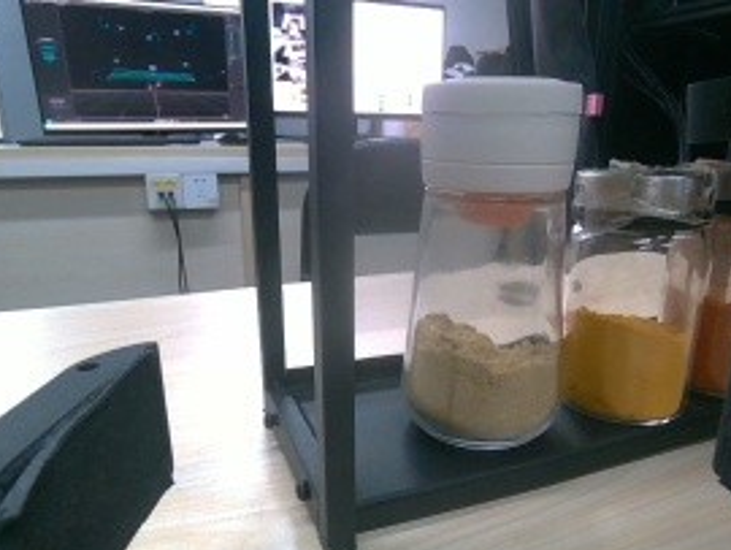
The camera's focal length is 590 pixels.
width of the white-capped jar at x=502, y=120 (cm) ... 6.3
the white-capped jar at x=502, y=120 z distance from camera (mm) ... 230
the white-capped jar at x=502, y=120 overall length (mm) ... 157
